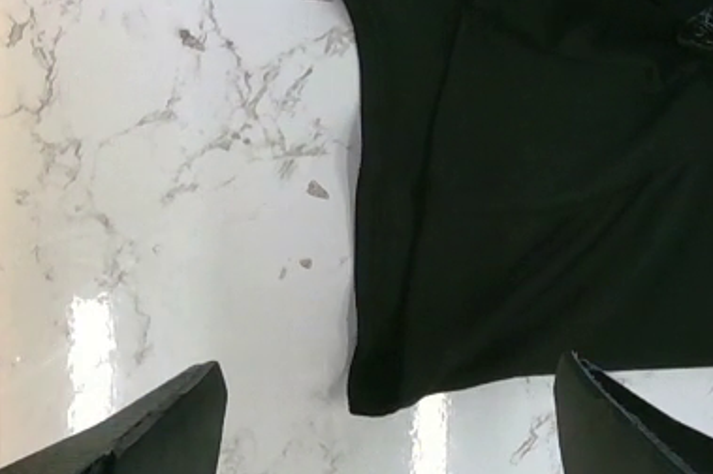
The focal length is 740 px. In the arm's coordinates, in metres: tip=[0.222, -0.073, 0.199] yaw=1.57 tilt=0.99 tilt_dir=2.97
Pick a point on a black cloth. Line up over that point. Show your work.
Black cloth: at (623, 200)
Spot straight below the gripper: (287, 366)
Offset right in the picture ≈ 0.168 m
Offset up in the picture ≈ 0.081 m
Picture right, in the arm's axes = (cos(yaw), sin(yaw)) = (cos(1.57), sin(1.57)) = (0.001, 1.000)
Picture up, in the arm's axes = (-sin(yaw), cos(yaw)) = (-1.000, 0.001)
Move = offset right · picture right + offset up · picture up = 0.168 · (0.001, 1.000) + 0.081 · (-1.000, 0.001) = (-0.081, 0.168) m
New position = tip + move = (0.222, -0.073) + (-0.081, 0.168) = (0.141, 0.095) m
Distance to move = √((-0.081)² + 0.168²) = 0.187 m
Lined up before the move (within 0.02 m)? 0.187 ≥ 0.02, so no
